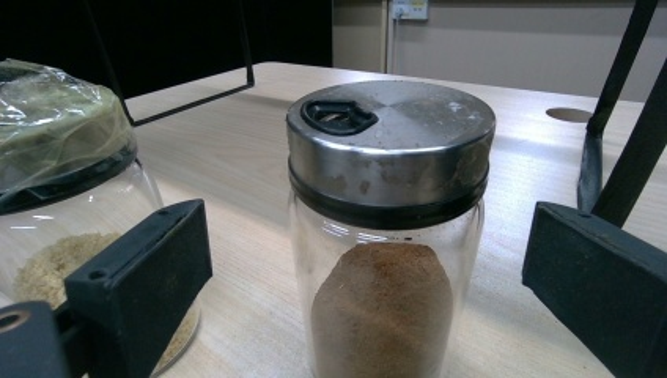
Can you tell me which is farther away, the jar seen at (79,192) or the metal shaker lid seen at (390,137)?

The jar.

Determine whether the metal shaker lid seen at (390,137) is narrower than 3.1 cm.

Nope.

